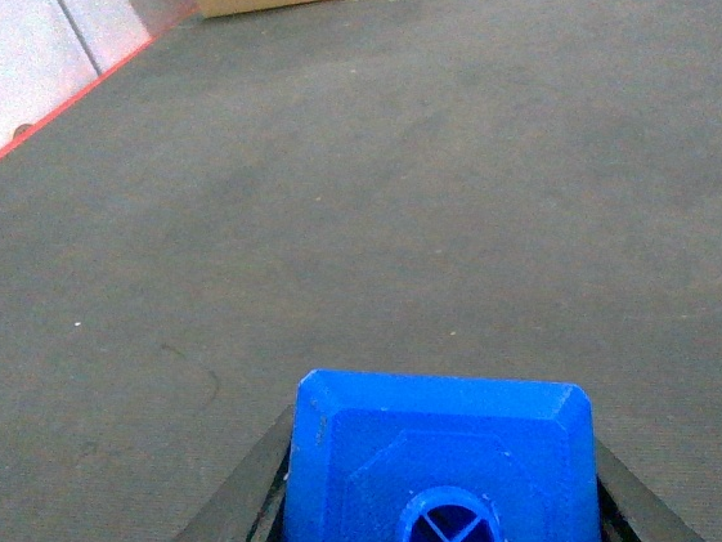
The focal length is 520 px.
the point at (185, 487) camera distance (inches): 13.9
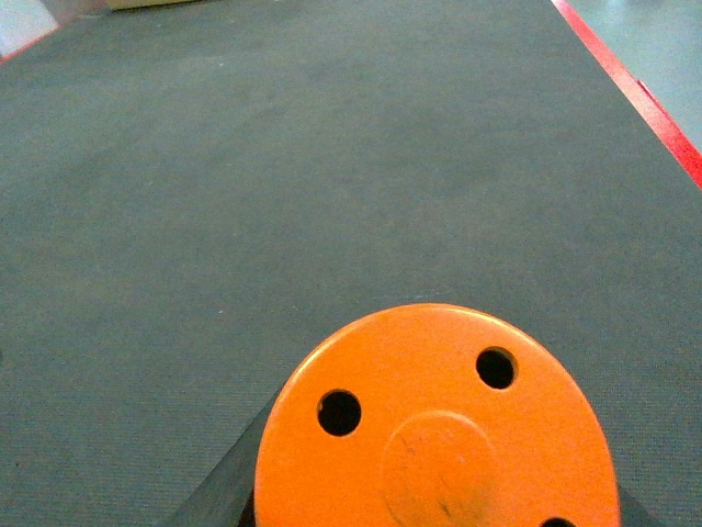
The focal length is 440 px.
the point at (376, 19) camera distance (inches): 36.1
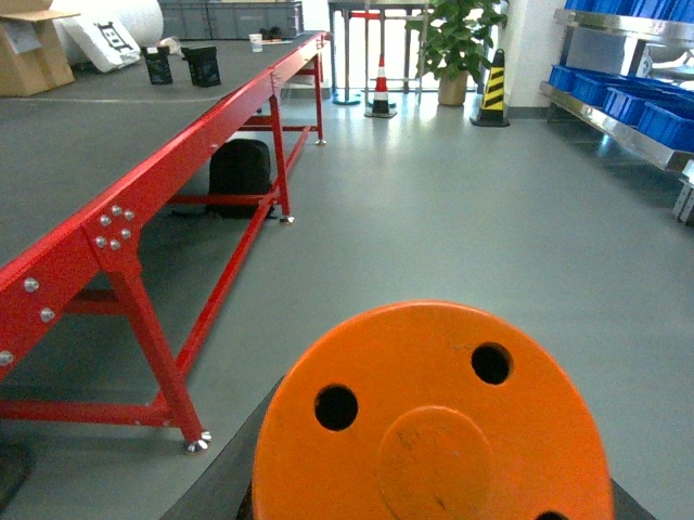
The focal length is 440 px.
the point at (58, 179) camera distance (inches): 34.8
